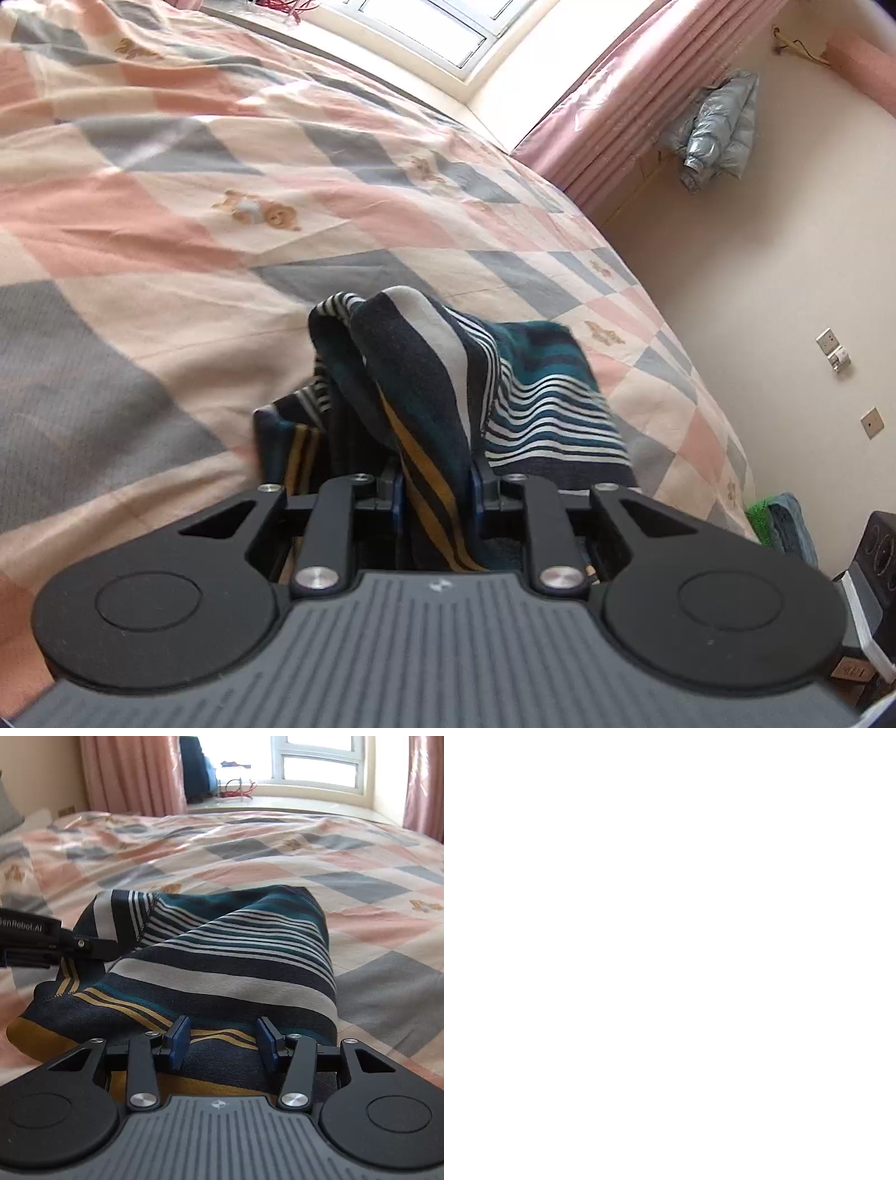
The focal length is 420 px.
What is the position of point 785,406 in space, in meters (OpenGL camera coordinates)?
(1.424, -0.199, -1.291)

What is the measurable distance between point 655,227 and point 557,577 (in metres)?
2.282

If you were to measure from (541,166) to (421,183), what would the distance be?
4.252 ft

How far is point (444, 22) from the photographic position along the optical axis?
1753 mm

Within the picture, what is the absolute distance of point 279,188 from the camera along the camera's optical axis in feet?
1.114

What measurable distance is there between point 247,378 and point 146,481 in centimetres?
8.5

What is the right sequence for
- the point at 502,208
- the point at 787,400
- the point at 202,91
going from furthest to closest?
the point at 787,400 > the point at 502,208 > the point at 202,91

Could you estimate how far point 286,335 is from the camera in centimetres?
25.1

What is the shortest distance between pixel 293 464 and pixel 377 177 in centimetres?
42.3

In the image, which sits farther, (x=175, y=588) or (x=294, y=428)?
(x=294, y=428)

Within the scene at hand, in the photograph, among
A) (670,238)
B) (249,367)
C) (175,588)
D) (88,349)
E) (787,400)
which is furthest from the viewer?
(670,238)

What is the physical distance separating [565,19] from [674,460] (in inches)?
89.12

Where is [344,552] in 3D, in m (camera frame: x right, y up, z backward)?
(-0.017, -0.035, -0.068)

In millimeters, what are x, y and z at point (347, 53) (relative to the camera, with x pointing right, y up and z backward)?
(-380, 1243, -1350)

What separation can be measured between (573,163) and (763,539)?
1.614 meters

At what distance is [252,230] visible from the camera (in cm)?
28.6

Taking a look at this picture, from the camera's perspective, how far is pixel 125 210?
21.4 centimetres

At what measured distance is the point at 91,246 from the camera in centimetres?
18.0

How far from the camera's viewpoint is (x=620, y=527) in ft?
0.243

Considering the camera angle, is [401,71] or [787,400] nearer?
[787,400]

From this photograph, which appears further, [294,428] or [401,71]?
[401,71]

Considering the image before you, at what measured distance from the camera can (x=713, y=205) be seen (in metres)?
1.656

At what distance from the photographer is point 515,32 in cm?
180.6
